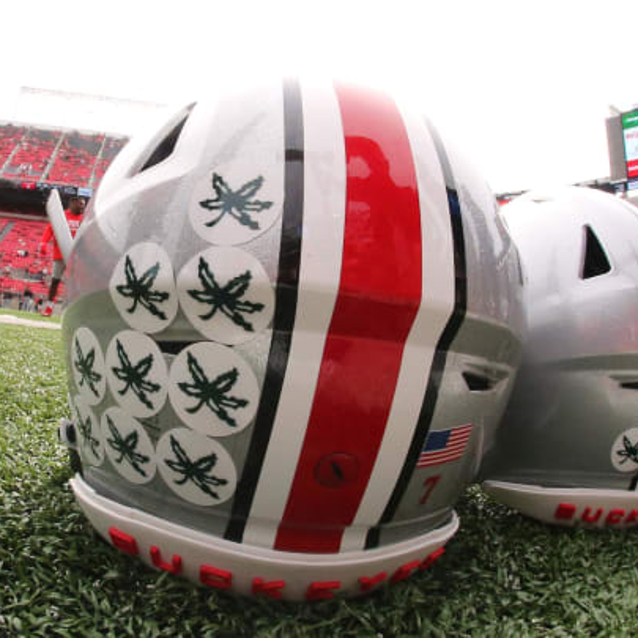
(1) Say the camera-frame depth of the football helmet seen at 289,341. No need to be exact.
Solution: 33 cm
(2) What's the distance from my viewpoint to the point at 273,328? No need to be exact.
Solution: 33 cm
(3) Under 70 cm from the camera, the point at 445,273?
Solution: Yes
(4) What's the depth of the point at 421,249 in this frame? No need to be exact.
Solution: 35 cm
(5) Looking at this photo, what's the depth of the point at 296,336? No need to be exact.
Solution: 33 cm
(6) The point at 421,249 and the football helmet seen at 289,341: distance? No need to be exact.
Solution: 8 cm
